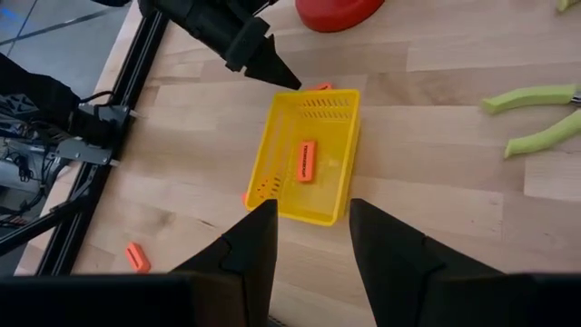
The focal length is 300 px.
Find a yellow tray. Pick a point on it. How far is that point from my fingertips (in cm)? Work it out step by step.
Where the fingertips would meet: at (318, 212), depth ≈ 10.9 cm
Yellow tray: at (313, 114), depth ≈ 38.7 cm
Ahead = object depth − fingertip depth = 38.7 − 10.9 = 27.8 cm
Right of the fingertips ≈ 2.1 cm
Down from the fingertips ≈ -8.0 cm
Distance = √(ahead² + right² + down²) = √(27.8² + 2.1² + (-8.0)²) = 29.0 cm
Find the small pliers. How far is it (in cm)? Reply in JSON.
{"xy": [539, 95], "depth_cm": 28.1}
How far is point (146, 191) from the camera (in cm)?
52.1
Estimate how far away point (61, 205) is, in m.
0.532
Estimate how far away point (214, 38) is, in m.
0.345
